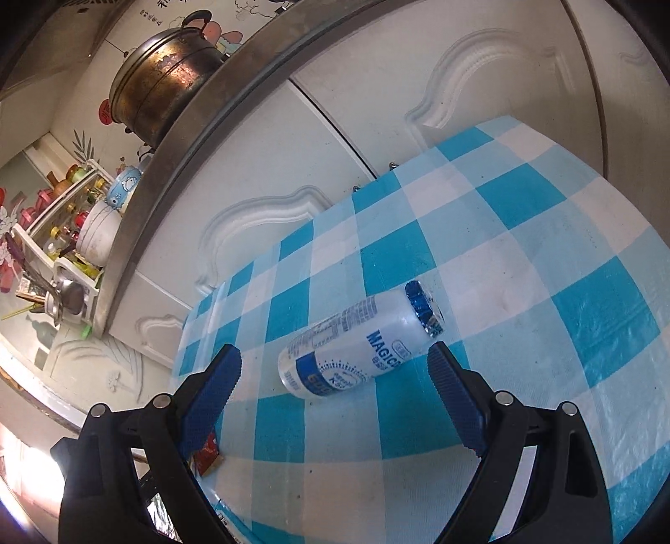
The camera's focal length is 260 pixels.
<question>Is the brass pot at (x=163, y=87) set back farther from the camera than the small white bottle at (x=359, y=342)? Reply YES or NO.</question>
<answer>YES</answer>
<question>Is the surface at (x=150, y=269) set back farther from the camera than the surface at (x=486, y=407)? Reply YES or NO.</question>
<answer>YES</answer>
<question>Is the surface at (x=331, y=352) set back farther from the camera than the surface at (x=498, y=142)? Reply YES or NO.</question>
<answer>NO</answer>
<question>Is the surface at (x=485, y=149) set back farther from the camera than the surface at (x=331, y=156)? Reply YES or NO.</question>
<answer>NO</answer>
